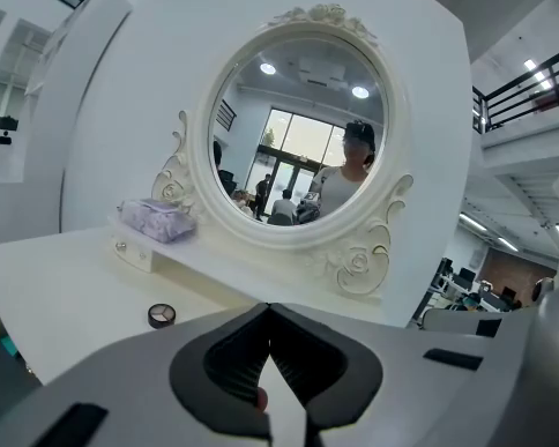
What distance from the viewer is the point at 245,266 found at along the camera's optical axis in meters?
0.390

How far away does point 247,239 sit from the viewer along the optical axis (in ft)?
1.316

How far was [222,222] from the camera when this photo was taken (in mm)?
403

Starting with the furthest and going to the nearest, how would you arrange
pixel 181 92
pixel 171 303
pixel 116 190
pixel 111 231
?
pixel 116 190, pixel 181 92, pixel 111 231, pixel 171 303

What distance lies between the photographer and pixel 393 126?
32.8 centimetres

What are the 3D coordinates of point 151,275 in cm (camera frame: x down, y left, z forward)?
(12.5, 29.7, 34.2)

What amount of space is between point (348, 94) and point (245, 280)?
0.502 meters

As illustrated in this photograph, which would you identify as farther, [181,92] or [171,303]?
[181,92]

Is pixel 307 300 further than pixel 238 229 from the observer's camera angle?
No

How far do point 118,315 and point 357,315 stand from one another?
45.3 centimetres

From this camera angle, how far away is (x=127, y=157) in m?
0.451

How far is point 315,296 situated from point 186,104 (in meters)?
0.597

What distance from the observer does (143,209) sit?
0.320m

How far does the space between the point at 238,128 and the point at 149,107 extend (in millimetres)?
344

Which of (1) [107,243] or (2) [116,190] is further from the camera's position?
(2) [116,190]

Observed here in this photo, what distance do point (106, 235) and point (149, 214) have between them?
0.810ft

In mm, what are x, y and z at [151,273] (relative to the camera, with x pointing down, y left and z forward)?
(121, 301, 347)

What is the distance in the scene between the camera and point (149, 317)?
0.225 metres

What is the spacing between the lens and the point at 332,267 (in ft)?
1.291

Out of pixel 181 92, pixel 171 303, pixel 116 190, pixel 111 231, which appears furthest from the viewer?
pixel 116 190

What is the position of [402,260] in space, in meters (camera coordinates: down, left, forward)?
(0.097, -0.322, 0.406)

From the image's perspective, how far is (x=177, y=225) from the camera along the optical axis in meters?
0.352

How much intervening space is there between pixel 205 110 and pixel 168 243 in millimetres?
345
